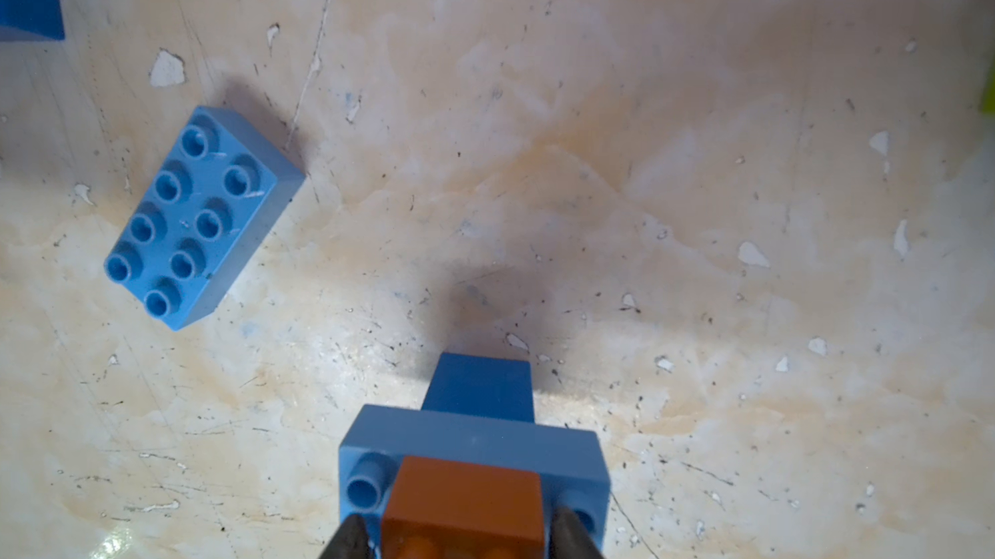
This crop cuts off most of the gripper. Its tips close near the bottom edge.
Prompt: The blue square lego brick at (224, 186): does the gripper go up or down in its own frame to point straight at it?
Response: up

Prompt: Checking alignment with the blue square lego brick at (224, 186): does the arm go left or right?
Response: left

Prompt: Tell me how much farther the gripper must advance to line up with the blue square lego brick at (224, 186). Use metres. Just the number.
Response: 0.07

